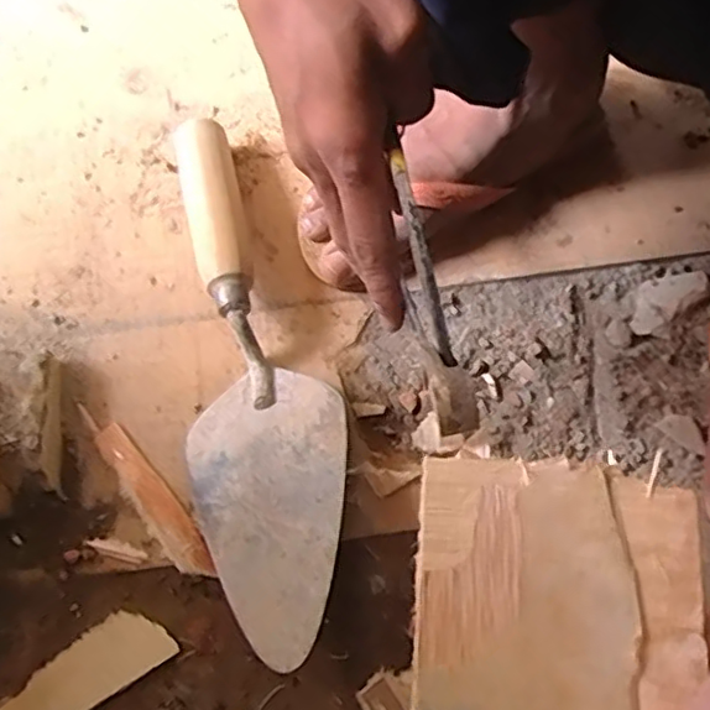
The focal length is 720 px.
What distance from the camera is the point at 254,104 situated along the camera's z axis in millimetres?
510

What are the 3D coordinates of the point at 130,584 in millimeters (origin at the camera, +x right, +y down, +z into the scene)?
(-122, 124, 392)

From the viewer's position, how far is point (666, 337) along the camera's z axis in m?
0.454

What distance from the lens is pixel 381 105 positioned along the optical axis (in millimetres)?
256

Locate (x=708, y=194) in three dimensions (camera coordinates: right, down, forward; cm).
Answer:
(23.3, -10.5, 47.6)

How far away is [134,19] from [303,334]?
0.943 ft

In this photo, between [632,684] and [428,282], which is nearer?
[632,684]

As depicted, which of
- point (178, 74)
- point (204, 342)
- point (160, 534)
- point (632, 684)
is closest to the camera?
point (632, 684)

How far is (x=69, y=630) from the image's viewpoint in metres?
0.384

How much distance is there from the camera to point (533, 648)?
0.730 ft

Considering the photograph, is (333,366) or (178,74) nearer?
(333,366)

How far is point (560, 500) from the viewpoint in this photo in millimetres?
234

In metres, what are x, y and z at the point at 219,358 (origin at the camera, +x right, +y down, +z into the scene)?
(-0.083, 0.002, 0.441)

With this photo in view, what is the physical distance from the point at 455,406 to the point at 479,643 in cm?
7.4

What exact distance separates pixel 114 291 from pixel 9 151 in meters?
0.132

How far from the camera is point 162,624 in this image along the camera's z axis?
0.384 meters

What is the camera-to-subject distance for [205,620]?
0.387 m

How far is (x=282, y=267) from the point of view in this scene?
46.2 centimetres

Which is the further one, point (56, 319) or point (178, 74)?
point (178, 74)

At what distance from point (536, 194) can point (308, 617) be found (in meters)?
0.298

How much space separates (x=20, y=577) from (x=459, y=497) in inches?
10.72

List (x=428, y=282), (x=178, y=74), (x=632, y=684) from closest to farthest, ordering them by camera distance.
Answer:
(x=632, y=684), (x=428, y=282), (x=178, y=74)

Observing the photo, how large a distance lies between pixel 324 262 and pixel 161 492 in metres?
0.164
